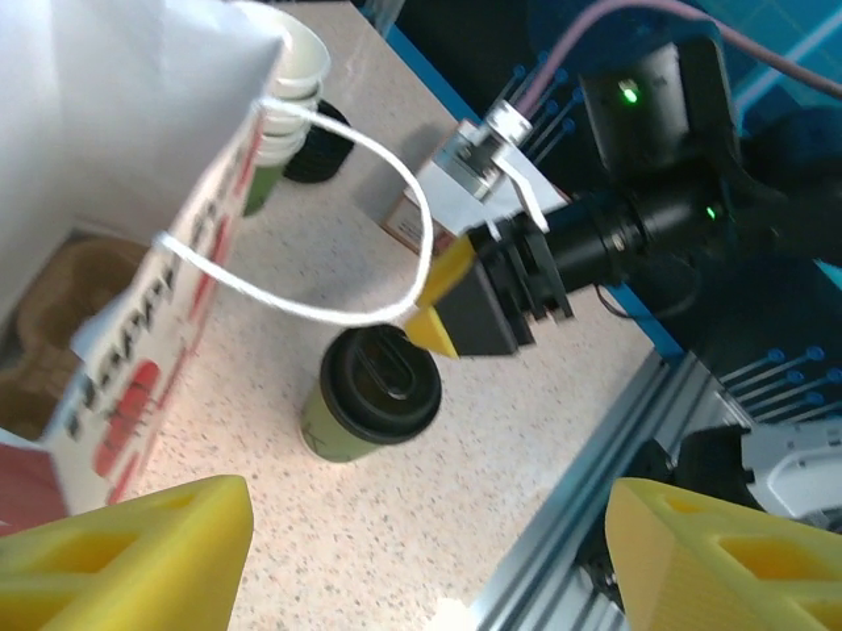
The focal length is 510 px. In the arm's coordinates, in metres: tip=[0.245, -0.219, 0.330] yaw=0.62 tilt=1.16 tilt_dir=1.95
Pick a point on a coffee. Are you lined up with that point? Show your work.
Coffee: at (370, 395)
Spot straight below the gripper: (190, 625)
Gap right in the image: about 0.063 m
Gap up in the image: about 0.125 m
Image right, in the arm's axes = (cos(yaw), sin(yaw)) = (cos(0.62), sin(0.62)) = (0.814, 0.581)
Image up, in the arm's axes = (-sin(yaw), cos(yaw)) = (-0.581, 0.814)
Move = gap right * image right + gap up * image up = 0.063 * (0.814, 0.581) + 0.125 * (-0.581, 0.814) = (-0.021, 0.138) m
Target = tip + move = (0.245, -0.219) + (-0.021, 0.138) = (0.224, -0.081) m
Length of the move = sqrt((-0.021)^2 + 0.138^2) = 0.140 m
Lined up (within 0.02 m)? 0.140 >= 0.02, so no
